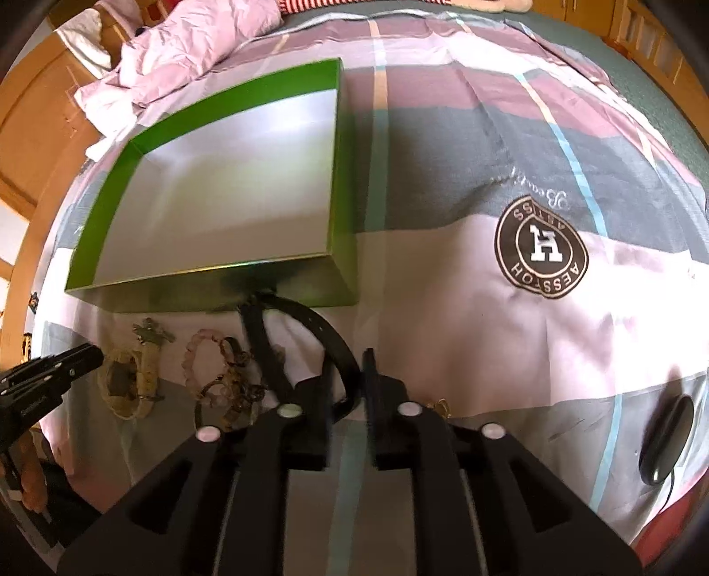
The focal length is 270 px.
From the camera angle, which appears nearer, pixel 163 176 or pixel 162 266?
pixel 162 266

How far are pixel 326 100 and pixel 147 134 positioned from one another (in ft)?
0.709

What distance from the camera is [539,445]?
0.394ft

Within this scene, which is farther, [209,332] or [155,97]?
[155,97]

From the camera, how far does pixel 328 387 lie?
8.9cm

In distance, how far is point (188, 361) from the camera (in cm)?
18.1

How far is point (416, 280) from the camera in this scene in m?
0.172

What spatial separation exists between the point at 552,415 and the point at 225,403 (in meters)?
0.221

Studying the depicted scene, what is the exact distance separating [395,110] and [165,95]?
0.534 metres

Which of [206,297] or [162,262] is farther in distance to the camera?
[162,262]

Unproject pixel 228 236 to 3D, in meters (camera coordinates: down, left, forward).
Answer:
(-0.044, 0.102, 0.211)

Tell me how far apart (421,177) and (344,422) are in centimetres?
18.5

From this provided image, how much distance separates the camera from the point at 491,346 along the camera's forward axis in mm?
149

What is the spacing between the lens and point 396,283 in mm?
174

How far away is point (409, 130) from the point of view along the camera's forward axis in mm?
220

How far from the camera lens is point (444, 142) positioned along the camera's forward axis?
208 mm

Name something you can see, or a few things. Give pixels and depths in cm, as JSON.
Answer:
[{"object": "black watch", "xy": [328, 337], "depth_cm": 12.3}, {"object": "green box", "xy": [222, 293], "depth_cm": 15.0}]

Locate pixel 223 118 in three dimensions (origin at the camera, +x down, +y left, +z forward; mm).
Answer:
(-180, 135, 225)
